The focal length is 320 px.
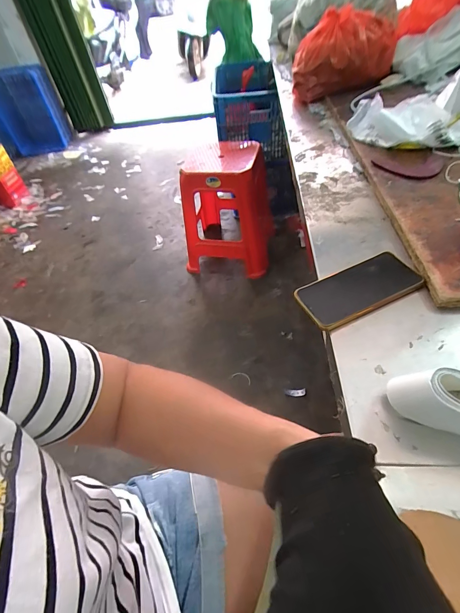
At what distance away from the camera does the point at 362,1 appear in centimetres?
103.0

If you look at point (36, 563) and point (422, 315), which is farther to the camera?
point (422, 315)

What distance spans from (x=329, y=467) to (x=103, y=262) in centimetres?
182.7

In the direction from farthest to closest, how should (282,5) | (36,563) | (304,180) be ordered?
(282,5)
(304,180)
(36,563)

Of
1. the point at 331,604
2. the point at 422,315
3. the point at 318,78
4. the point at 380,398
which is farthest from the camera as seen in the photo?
the point at 318,78

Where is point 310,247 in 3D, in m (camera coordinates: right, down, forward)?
(0.132, -0.097, 0.529)

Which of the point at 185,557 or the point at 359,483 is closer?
the point at 359,483

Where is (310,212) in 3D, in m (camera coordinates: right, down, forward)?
(0.145, -0.170, 0.581)

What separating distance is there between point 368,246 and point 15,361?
47.8cm

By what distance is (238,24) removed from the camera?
1417 millimetres

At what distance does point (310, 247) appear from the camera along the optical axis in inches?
20.82

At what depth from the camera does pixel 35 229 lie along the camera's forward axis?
7.017ft

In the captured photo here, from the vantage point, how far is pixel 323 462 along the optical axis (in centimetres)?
16.2

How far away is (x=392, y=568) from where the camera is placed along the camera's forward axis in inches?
5.21

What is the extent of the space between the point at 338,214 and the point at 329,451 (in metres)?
0.495

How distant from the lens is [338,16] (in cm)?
83.1

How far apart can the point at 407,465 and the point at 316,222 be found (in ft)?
1.299

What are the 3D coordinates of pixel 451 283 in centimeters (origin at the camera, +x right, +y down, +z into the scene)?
(27.8, -2.9, 40.4)

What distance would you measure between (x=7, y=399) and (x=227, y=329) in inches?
46.34

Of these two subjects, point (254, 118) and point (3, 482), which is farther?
point (254, 118)

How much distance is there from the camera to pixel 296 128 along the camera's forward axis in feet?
2.715

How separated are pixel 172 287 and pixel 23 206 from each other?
1.462m

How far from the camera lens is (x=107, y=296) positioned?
1.568 meters
